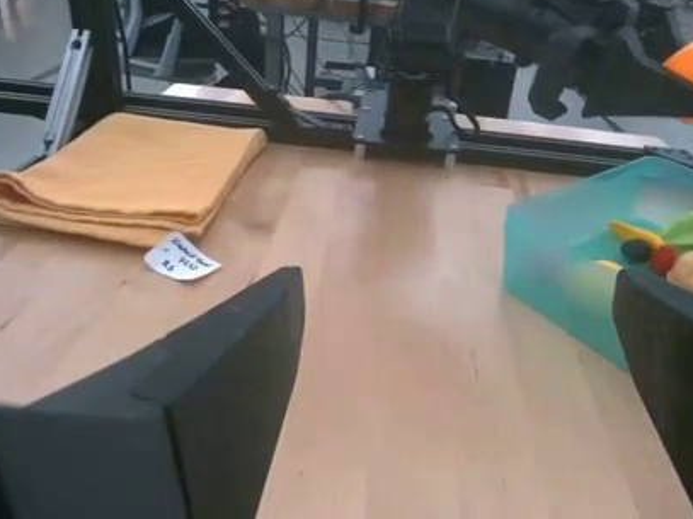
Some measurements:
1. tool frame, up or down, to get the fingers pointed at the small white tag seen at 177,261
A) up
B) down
B) down
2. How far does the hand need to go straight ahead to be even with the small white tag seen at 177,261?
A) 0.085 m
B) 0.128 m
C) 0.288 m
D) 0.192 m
C) 0.288 m
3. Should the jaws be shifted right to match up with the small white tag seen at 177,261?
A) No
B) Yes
A) No
